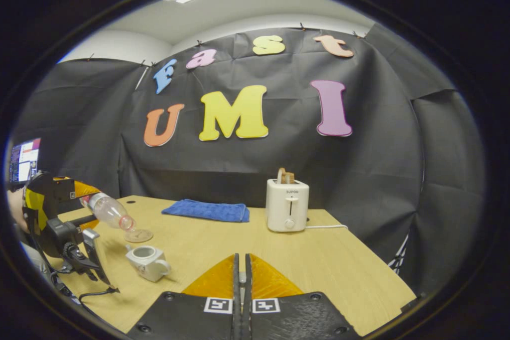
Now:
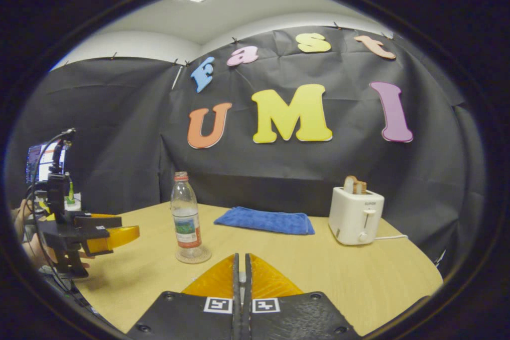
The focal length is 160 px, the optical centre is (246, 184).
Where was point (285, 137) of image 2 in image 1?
[227, 134]
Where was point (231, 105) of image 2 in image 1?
[184, 106]
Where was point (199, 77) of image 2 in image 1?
[160, 78]
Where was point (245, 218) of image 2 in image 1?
[188, 208]
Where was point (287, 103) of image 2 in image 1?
[231, 103]
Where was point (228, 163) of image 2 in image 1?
[177, 160]
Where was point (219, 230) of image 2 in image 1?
[164, 219]
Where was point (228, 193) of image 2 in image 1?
[177, 187]
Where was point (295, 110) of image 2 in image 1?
[237, 109]
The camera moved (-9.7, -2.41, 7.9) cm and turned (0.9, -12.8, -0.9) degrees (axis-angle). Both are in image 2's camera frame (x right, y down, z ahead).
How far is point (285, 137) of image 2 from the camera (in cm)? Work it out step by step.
Same point in image 1: (227, 134)
Lens distortion: too large to triangulate
Depth: about 65.5 cm
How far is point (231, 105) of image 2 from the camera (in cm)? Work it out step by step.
Same point in image 1: (184, 106)
Lens distortion: too large to triangulate
Depth: about 77.9 cm
